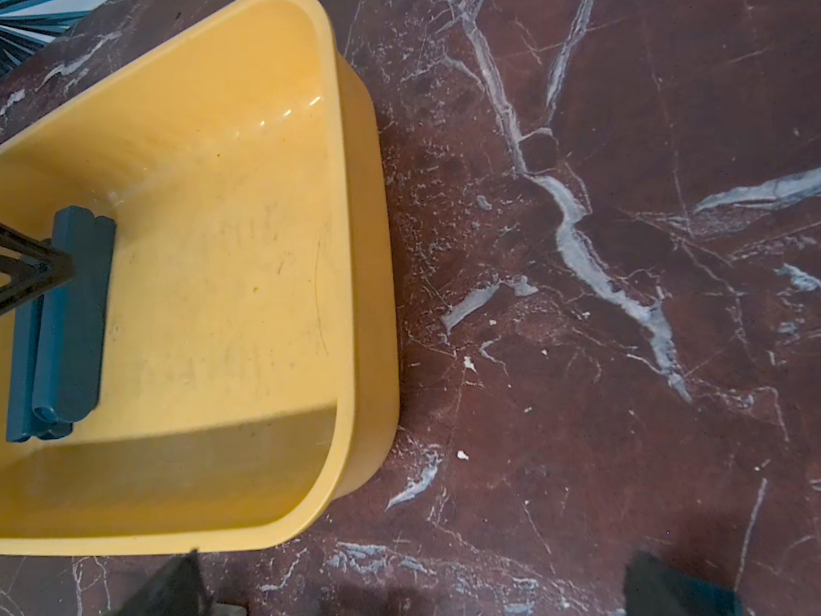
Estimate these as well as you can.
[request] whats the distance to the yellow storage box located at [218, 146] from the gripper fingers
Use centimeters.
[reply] approximately 32.7 cm
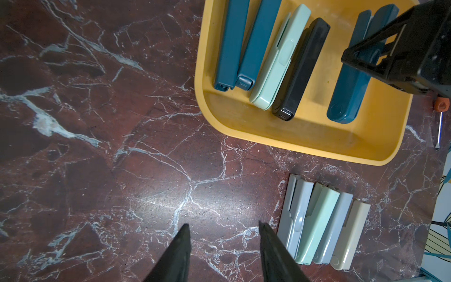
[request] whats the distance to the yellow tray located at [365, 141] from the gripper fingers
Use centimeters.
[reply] approximately 34.7 cm
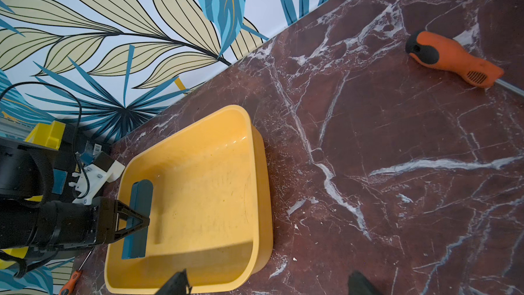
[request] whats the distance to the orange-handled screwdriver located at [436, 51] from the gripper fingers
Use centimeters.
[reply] approximately 29.7 cm
